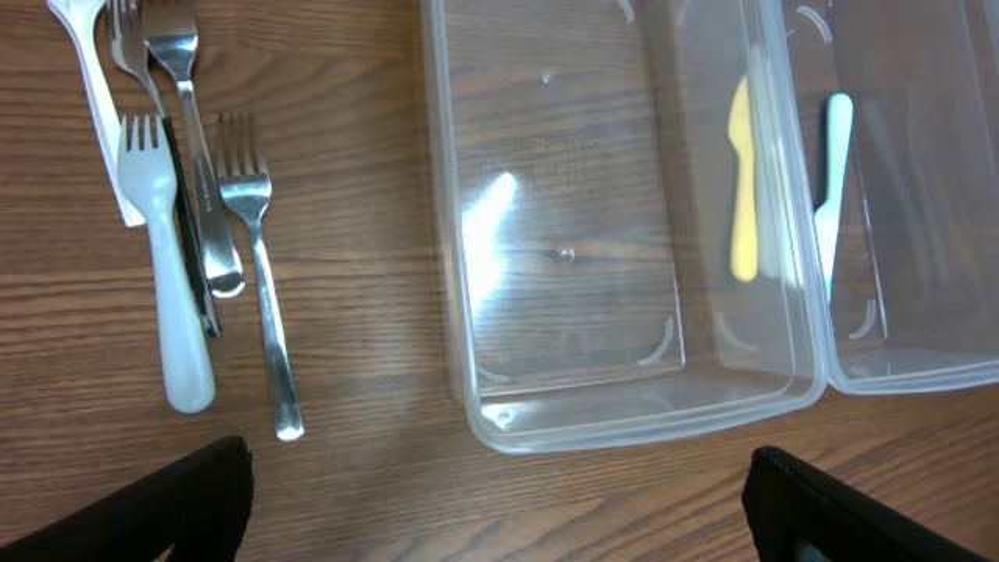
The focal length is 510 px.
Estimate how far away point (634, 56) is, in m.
0.363
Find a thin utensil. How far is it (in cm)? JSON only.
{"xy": [147, 177], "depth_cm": 25.8}
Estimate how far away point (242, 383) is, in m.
0.267
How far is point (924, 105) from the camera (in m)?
0.388
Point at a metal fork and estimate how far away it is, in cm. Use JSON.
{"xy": [127, 41], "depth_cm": 26.8}
